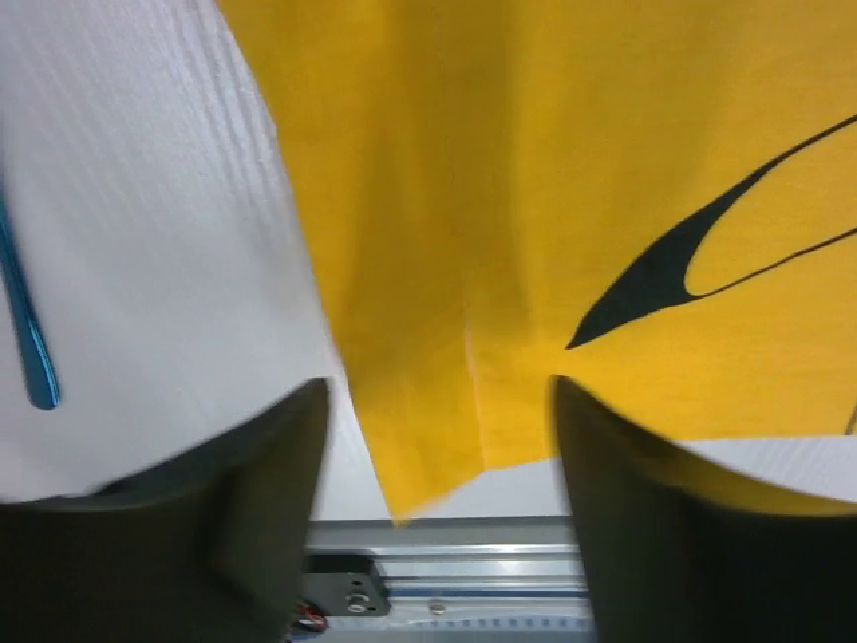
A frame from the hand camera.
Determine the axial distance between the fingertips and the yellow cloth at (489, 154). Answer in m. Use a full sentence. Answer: The gripper's remaining advance to be level with the yellow cloth at (489, 154) is 0.031 m.
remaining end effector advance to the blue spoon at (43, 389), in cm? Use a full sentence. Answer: Looking down the gripper's axis, the fingertips are behind the blue spoon at (43, 389) by 2.6 cm.
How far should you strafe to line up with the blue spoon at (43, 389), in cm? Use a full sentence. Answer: I need to move sideways to line up with the blue spoon at (43, 389), and the move is 15.3 cm left.
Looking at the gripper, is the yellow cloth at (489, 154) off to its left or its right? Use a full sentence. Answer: From the hand's current position, the yellow cloth at (489, 154) is to the right.
